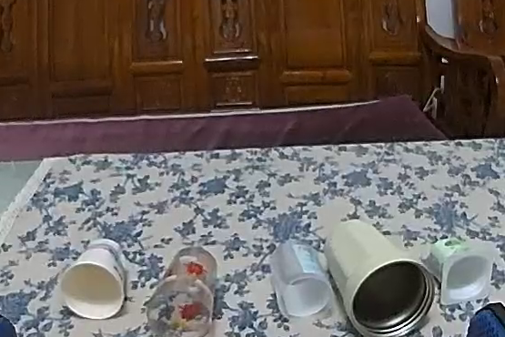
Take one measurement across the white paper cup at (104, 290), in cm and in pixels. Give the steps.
Real span ~ 7.2 cm
Endpoints: (75, 260), (122, 308)
Apparent span = sqrt((122 - 75)**2 + (308 - 260)**2) = 67 px
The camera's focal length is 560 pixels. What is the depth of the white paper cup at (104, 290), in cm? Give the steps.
Depth = focal length * real span / apparent span = 560 * 7.2 / 67 = 60.2 cm
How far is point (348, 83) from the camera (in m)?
1.647
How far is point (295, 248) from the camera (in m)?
0.638
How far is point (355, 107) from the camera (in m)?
1.585
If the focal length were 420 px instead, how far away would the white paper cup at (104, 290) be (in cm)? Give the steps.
Depth = focal length * real span / apparent span = 420 * 7.2 / 67 = 45.1 cm
